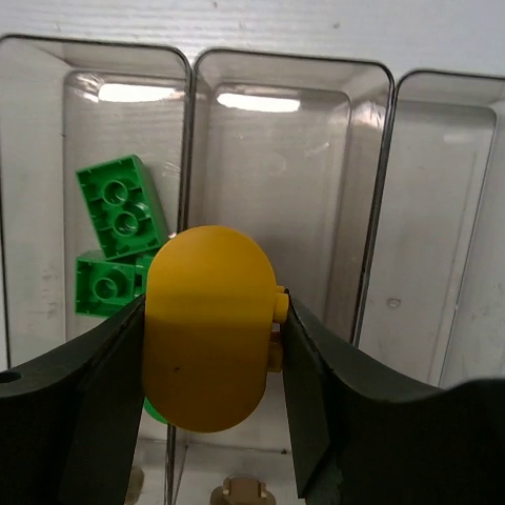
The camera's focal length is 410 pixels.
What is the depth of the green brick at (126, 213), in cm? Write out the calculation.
Physical size ≈ 4.7 cm
Endpoints: (109, 162), (139, 252)
Size in pixels = √((139 - 109)² + (252 - 162)²) = 95 px
Distance from the camera = focal length × physical size / size in pixels = 410 × 4.7 / 95 = 20.3 cm
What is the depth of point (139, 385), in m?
0.12
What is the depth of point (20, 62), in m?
0.21
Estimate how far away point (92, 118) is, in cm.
21.9
